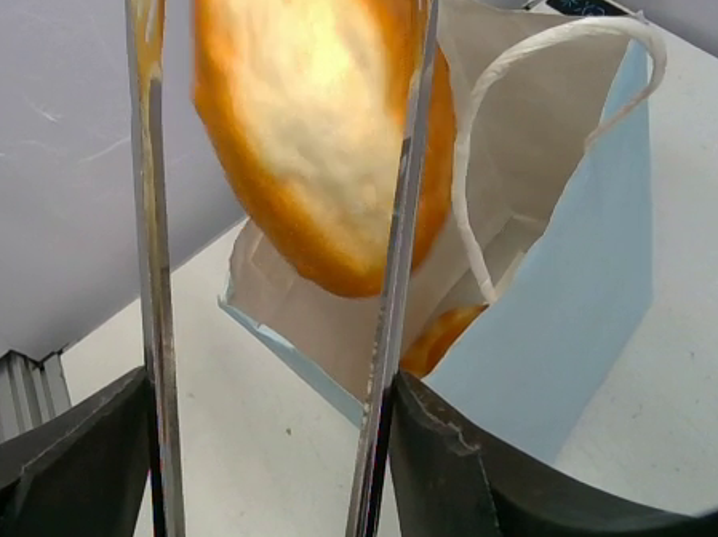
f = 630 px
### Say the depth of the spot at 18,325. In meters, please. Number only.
0.676

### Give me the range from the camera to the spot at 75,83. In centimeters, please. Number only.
54.8

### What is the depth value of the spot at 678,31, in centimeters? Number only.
61.2

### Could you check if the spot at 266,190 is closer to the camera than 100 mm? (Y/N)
N

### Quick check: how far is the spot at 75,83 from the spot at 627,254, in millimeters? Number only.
469

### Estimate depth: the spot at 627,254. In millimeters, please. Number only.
385

